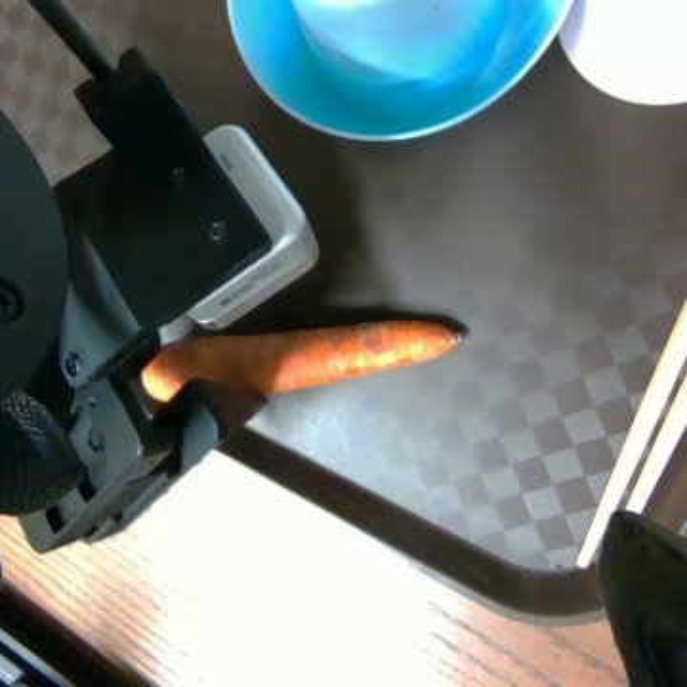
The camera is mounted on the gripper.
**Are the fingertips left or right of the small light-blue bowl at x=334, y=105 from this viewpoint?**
Left.

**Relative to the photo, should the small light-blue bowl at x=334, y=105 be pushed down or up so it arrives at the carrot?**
Down.

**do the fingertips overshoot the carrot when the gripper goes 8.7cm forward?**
No.

